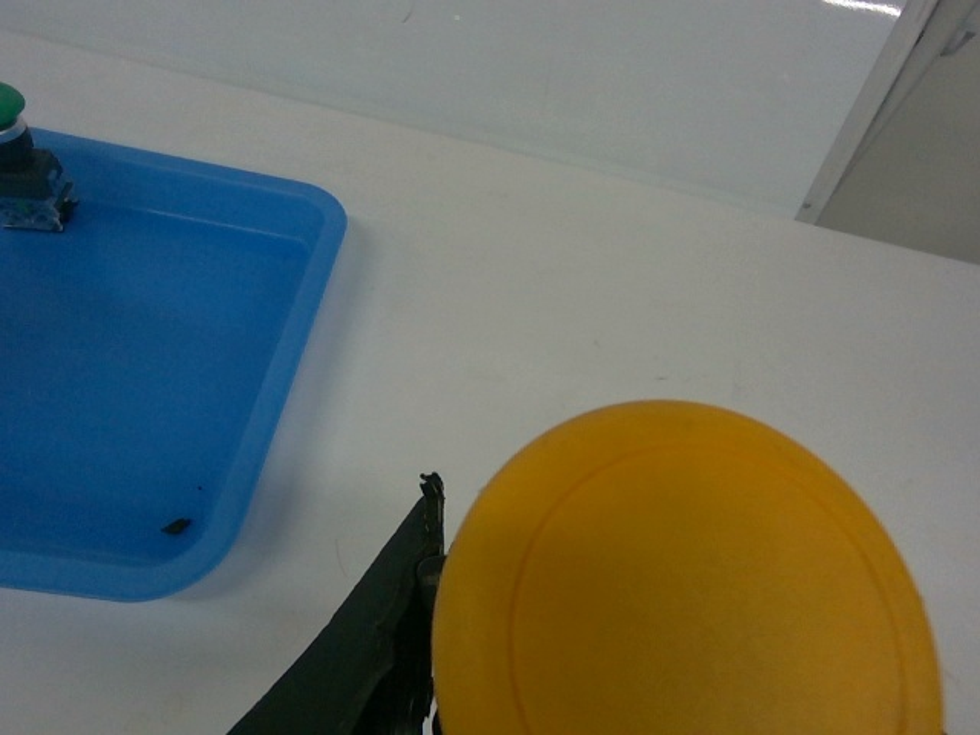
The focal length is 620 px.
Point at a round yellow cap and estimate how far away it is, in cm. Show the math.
Position in the image: (680, 581)
Opposite edges: (444, 567), (905, 567)
Size in pixels = 905 - 444 = 461 px
True size ≈ 4.9 cm
Distance = focal length * true size / size in pixels = 620 * 4.9 / 461 = 6.6 cm
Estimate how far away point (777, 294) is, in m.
0.45
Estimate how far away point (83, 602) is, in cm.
25.3
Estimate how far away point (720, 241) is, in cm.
47.6
